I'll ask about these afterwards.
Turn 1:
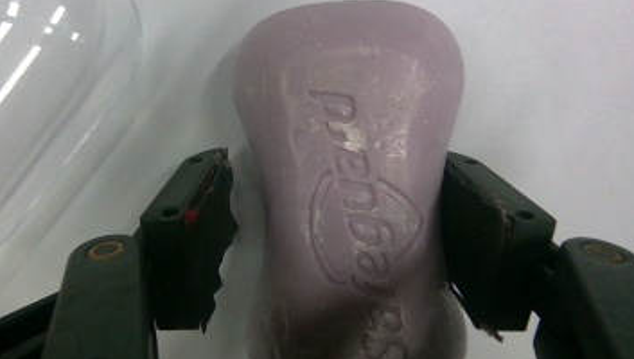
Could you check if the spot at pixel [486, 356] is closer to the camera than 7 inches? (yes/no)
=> Yes
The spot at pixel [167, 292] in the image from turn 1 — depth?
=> 2.7 inches.
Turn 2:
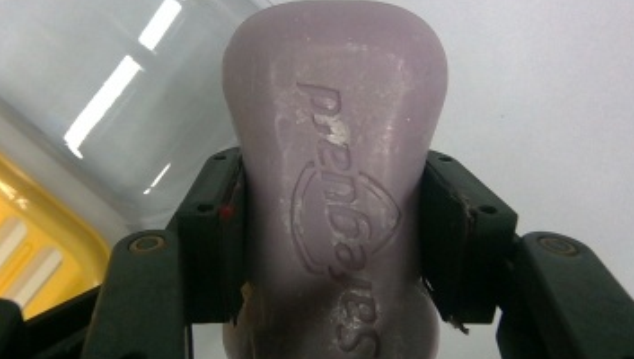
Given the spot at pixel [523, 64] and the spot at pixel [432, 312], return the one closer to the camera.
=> The spot at pixel [432, 312] is in front.
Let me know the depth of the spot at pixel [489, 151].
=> 6.5 inches.
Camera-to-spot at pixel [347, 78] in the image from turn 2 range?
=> Approximately 2.8 inches.
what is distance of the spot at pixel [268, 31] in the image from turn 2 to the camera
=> The depth is 2.9 inches.
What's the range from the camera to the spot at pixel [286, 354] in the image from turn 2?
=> I'd say 3.1 inches.
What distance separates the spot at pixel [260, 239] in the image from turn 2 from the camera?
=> The spot at pixel [260, 239] in the image from turn 2 sits about 3.1 inches away.
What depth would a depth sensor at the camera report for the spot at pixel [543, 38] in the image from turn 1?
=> Approximately 4.3 inches.
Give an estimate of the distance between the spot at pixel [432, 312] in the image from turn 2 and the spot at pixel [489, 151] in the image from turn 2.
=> It comes to 3.9 inches.
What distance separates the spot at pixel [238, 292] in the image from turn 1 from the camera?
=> It's roughly 4.5 inches from the lens.
